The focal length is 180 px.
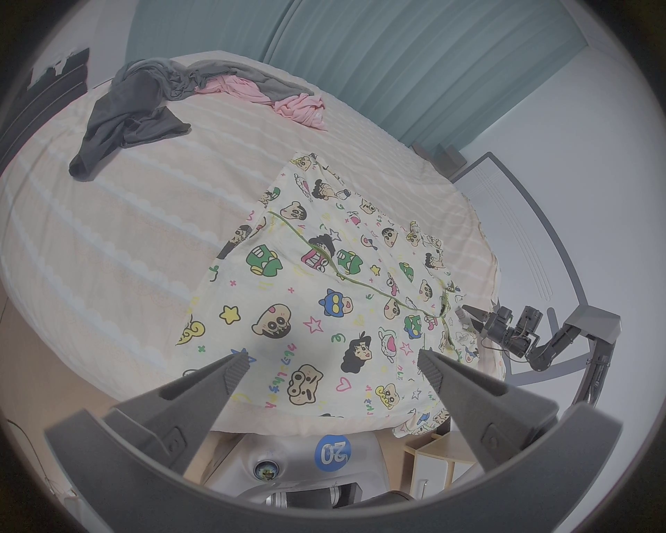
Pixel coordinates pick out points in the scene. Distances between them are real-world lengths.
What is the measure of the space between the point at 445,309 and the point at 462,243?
34.6 cm

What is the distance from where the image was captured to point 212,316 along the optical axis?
0.557 ft

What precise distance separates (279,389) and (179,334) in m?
0.12

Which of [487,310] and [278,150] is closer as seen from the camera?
[278,150]

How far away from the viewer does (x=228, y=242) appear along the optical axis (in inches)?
8.48

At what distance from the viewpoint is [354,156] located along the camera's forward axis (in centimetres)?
52.9

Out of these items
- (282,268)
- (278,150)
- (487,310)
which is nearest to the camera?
(282,268)

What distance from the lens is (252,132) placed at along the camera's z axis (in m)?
0.34

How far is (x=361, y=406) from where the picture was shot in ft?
0.70

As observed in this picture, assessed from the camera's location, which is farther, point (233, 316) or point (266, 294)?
point (266, 294)

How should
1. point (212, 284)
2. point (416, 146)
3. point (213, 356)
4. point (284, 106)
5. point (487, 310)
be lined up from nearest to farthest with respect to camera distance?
point (213, 356)
point (212, 284)
point (284, 106)
point (487, 310)
point (416, 146)

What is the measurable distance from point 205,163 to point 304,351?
13.22 inches

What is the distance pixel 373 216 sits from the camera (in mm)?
405

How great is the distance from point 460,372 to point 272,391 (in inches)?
7.53

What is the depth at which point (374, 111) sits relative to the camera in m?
1.10

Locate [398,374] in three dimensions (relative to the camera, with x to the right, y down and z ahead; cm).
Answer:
(11.2, 18.2, 26.2)

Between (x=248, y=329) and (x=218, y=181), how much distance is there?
23.2 centimetres

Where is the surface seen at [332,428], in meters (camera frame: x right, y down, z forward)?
(0.000, 0.222, 0.193)

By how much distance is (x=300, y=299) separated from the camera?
229mm

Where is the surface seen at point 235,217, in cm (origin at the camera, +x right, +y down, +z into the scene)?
(-14.0, -7.1, 23.6)

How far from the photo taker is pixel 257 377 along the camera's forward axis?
170 millimetres

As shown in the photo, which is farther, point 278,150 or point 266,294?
point 278,150

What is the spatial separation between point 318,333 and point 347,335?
4.4 centimetres
